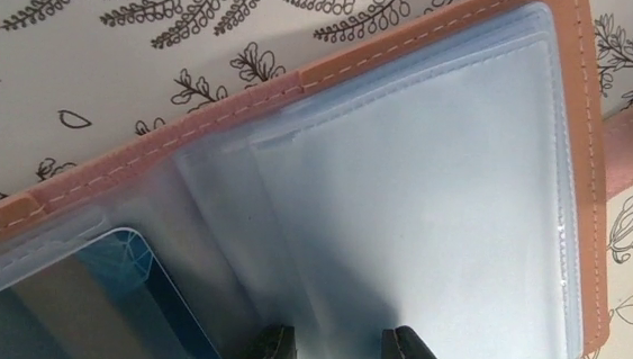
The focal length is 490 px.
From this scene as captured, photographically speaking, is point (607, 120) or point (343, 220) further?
point (607, 120)

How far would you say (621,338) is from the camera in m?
0.149

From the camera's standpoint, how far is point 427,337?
10.2 cm

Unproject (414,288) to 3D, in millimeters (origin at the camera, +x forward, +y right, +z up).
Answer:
(96, 19, -22)

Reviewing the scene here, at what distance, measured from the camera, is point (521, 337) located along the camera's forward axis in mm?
113

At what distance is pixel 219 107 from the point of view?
0.078 metres

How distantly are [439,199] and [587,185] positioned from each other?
1.76 inches

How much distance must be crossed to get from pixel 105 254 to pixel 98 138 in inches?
0.71

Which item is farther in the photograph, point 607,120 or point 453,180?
point 607,120

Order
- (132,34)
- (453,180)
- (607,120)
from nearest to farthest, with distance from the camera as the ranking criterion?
(132,34) < (453,180) < (607,120)

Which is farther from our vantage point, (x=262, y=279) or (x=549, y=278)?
(x=549, y=278)

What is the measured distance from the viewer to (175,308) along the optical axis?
8.5 cm

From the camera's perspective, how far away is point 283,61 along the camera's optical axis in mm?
80

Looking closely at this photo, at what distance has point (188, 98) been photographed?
0.077 metres

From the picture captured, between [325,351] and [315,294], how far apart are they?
0.046ft

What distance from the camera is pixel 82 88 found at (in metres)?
0.071

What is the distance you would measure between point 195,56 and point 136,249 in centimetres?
3.2

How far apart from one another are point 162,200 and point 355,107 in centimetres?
3.5

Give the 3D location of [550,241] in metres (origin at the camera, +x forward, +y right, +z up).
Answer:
(0.106, 0.052, -0.014)

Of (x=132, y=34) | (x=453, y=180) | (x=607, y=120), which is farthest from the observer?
(x=607, y=120)

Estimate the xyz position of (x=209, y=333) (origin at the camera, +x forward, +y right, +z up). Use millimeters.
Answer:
(88, -19, -28)

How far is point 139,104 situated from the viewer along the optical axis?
0.244ft
